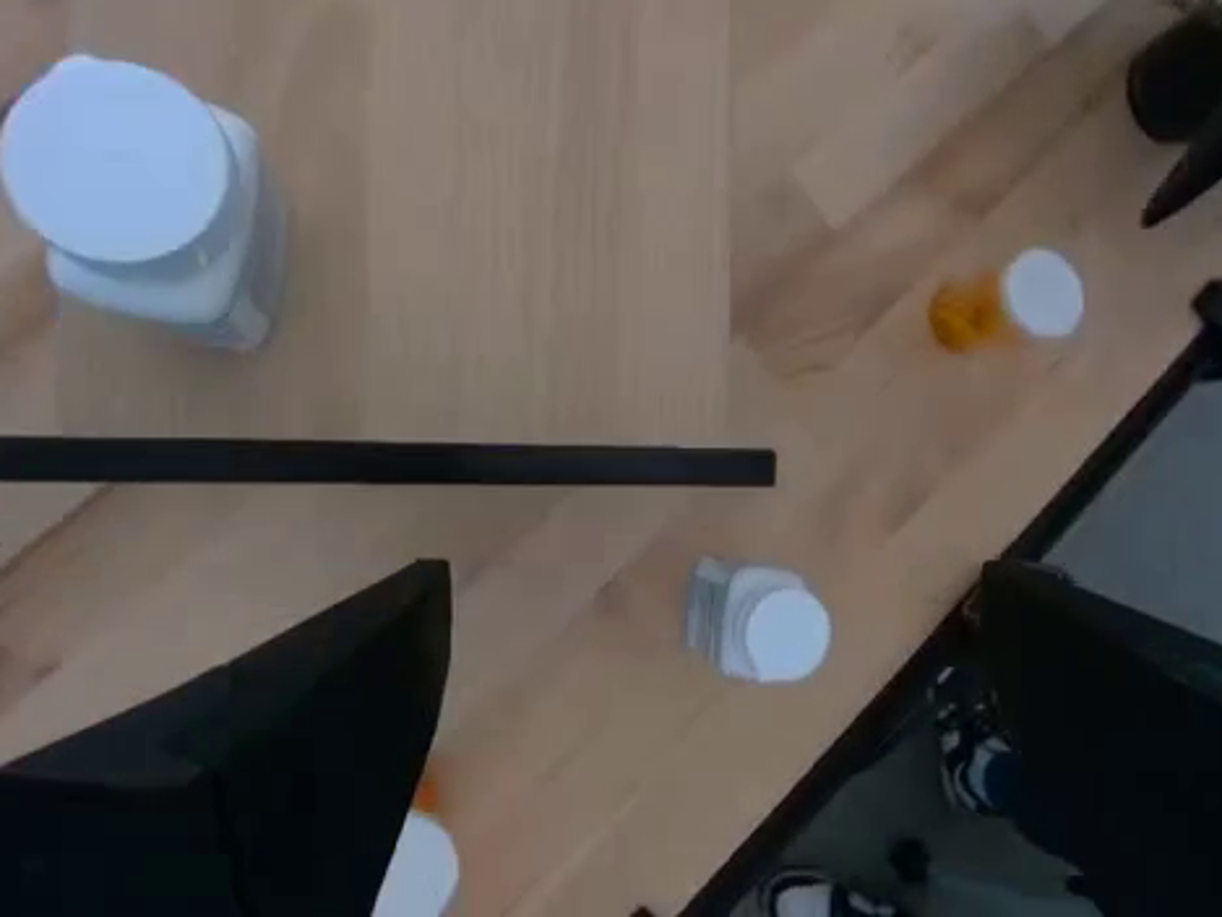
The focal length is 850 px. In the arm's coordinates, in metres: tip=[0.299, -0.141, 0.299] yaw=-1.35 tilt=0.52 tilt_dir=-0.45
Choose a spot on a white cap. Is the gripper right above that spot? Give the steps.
White cap: at (115, 162)
Spot straight below the gripper: (458, 531)
Gap right in the image ≈ -0.090 m
Gap up in the image ≈ 0.077 m
Image right, in the arm's axes = (cos(yaw), sin(yaw)) = (cos(-1.35), sin(-1.35)) = (0.219, -0.976)
Image up, in the arm's axes = (-sin(yaw), cos(yaw)) = (0.976, 0.219)
Move = gap right × image right + gap up × image up = -0.090 × (0.219, -0.976) + 0.077 × (0.976, 0.219) = (0.055, 0.105) m
New position = tip + move = (0.299, -0.141) + (0.055, 0.105) = (0.354, -0.036) m
Distance to move = √(0.055² + 0.105²) = 0.119 m
Lined up (within 0.02 m)? 0.119 ≥ 0.02, so no
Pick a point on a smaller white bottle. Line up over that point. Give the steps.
Smaller white bottle: at (759, 621)
Spot straight below the gripper: (458, 531)
Gap right in the image ≈ 0.115 m
Gap up in the image ≈ -0.037 m
Image right, in the arm's axes = (cos(yaw), sin(yaw)) = (cos(-1.35), sin(-1.35)) = (0.219, -0.976)
Image up, in the arm's axes = (-sin(yaw), cos(yaw)) = (0.976, 0.219)
Move = gap right × image right + gap up × image up = 0.115 × (0.219, -0.976) + (-0.037) × (0.976, 0.219) = (-0.011, -0.120) m
New position = tip + move = (0.299, -0.141) + (-0.011, -0.120) = (0.288, -0.261) m
Distance to move = √((-0.011)² + (-0.120)²) = 0.121 m
Lined up before the move (within 0.02 m)? 0.121 ≥ 0.02, so no
